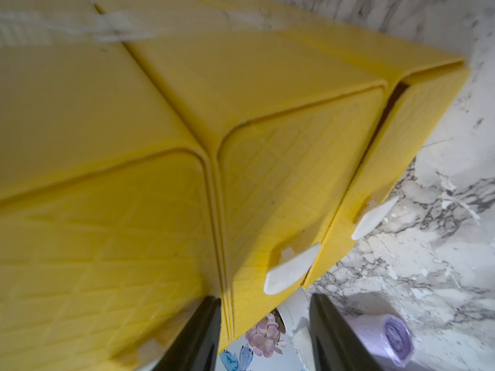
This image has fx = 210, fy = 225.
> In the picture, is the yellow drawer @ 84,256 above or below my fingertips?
Above.
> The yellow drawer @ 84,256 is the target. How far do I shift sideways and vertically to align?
0.038m to the left, 0.055m up.
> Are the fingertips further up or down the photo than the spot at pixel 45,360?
Up.
